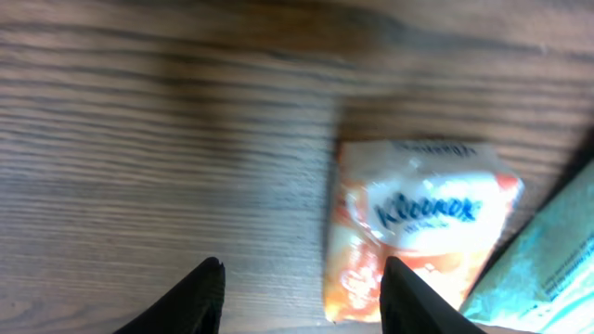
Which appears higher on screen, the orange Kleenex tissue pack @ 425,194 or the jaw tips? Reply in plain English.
The orange Kleenex tissue pack @ 425,194 is higher in the image.
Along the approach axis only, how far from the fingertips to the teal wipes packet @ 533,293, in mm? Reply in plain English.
Ignoring sideways offset, the teal wipes packet @ 533,293 is ahead of the fingertips along the gripper's pointing direction by 12 mm.
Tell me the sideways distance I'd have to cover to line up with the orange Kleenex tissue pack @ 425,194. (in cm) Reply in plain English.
Centering the tool tip on the orange Kleenex tissue pack @ 425,194 calls for a sideways translation of 3.7 cm to the right.
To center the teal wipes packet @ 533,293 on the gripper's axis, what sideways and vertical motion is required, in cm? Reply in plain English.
Aligning the claw with the teal wipes packet @ 533,293 in the gripper's frame takes 9.2 cm to the right and 2.3 cm down.
